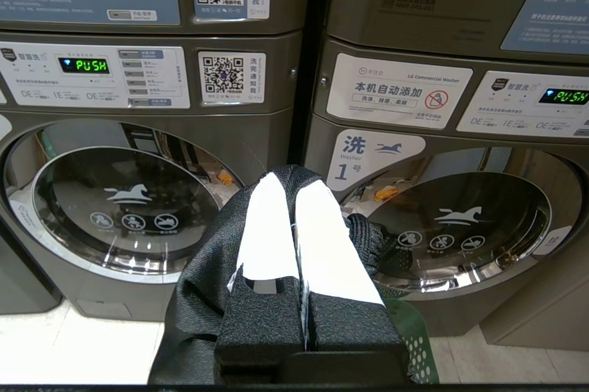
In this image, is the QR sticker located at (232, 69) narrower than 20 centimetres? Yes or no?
yes
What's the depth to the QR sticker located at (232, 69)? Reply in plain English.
The QR sticker located at (232, 69) lies at roughly 54.1 centimetres from the camera.
